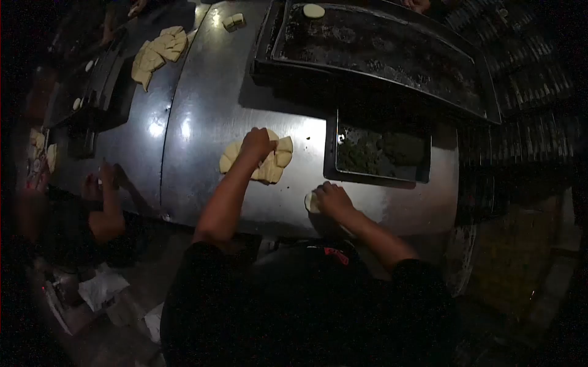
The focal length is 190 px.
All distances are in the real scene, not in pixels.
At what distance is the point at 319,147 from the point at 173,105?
1.861 ft

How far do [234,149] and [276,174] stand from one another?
0.150 meters

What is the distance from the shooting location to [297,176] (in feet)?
1.906

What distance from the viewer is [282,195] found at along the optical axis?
22.78 inches

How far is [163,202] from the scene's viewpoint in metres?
0.553

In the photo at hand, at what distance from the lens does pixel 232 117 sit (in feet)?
1.828

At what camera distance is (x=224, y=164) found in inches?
20.72

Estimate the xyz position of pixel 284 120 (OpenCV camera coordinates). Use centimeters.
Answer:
(-4.9, -19.9, 57.5)

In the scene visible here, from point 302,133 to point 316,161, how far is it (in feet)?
0.326

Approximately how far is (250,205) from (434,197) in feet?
2.403

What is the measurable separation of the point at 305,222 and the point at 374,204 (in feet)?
0.789

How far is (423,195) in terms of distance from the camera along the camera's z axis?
25.23 inches

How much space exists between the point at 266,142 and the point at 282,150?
0.256 ft

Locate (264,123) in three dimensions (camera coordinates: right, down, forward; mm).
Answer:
(-111, -186, 567)

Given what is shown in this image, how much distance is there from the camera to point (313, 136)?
1.924 ft

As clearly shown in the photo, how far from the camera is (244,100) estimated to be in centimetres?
55.7

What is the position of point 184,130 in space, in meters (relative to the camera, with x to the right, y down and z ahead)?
(-0.403, -0.183, 0.551)

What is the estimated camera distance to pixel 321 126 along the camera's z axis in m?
0.586
